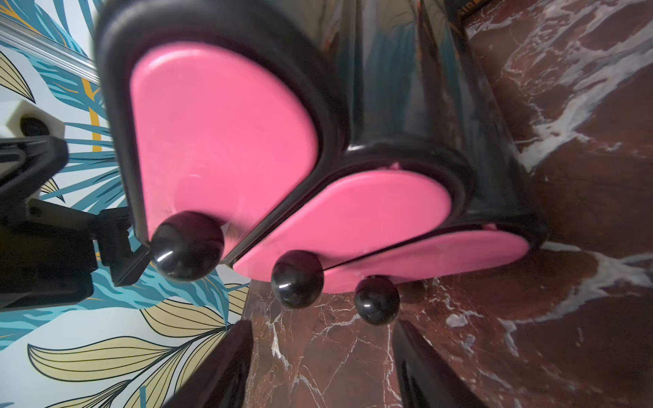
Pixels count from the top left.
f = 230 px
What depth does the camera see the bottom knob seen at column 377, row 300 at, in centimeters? It's 14.7cm away.
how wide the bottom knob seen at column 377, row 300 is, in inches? roughly 1.2in
